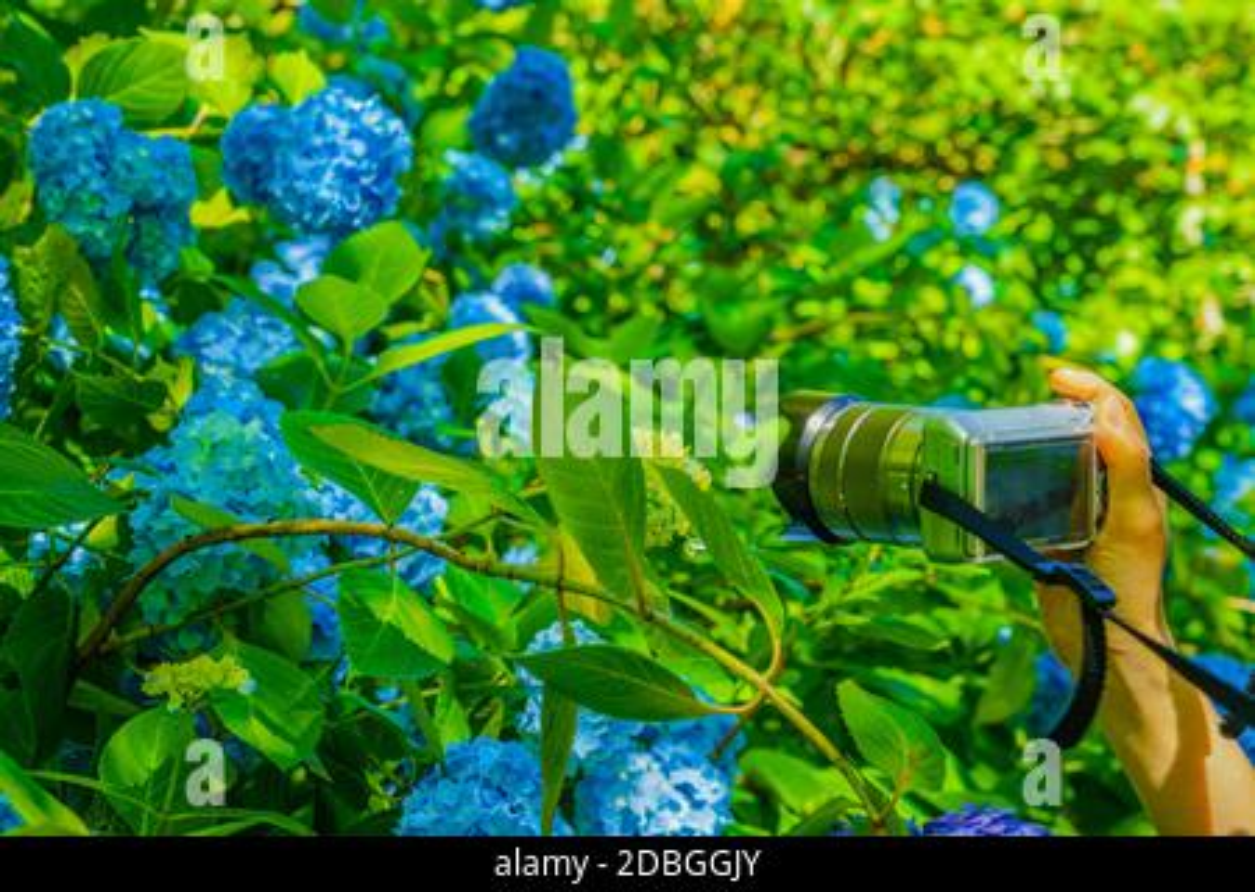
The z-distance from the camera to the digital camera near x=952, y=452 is 1.2 meters.
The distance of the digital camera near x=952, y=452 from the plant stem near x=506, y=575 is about 0.2 meters.
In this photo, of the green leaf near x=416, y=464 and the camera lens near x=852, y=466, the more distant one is the camera lens.
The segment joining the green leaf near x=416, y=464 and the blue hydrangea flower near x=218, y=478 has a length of 0.2 meters.
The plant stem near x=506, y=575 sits 1.2 meters from the camera.
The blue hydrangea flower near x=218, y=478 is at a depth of 1.3 meters.
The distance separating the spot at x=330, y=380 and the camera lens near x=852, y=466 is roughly 0.3 meters.
